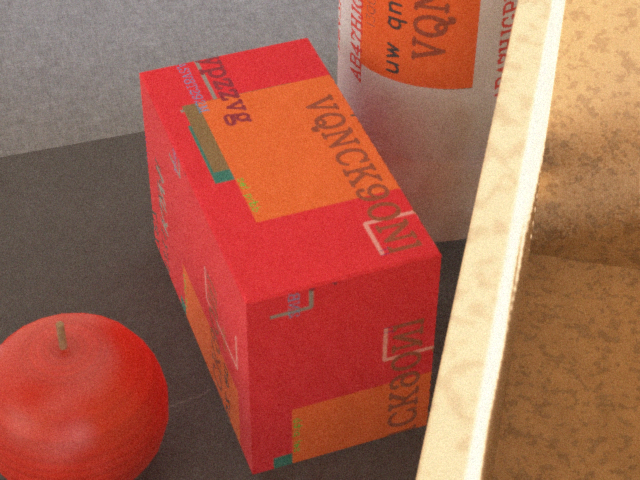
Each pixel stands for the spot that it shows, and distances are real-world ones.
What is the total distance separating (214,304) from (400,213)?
0.07 meters

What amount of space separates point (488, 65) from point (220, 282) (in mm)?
129

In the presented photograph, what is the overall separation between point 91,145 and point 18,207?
4.6 centimetres

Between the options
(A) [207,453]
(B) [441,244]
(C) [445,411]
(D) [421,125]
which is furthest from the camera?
(B) [441,244]

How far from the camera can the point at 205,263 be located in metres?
0.48

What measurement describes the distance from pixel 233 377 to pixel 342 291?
0.06m

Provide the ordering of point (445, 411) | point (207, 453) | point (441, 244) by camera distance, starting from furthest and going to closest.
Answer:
point (441, 244) → point (207, 453) → point (445, 411)

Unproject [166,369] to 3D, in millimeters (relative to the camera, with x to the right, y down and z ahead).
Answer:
(-54, 46, 522)

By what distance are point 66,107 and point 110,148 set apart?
1.55m

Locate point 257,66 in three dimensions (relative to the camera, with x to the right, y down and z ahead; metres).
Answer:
(-0.022, -0.061, 0.516)

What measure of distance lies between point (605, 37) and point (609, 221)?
8.1 cm

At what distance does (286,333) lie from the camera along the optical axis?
0.45 metres

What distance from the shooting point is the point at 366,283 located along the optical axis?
445mm

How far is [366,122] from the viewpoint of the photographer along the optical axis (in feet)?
1.79

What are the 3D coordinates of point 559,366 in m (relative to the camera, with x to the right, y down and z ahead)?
(0.084, 0.044, 0.520)

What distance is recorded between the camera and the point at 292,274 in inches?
17.35

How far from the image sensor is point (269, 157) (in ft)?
1.57

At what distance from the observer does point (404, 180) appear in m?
0.55

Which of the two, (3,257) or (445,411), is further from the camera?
(3,257)

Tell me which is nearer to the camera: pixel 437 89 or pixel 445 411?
pixel 445 411

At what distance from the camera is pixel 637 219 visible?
0.54m

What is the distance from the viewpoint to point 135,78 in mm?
2179
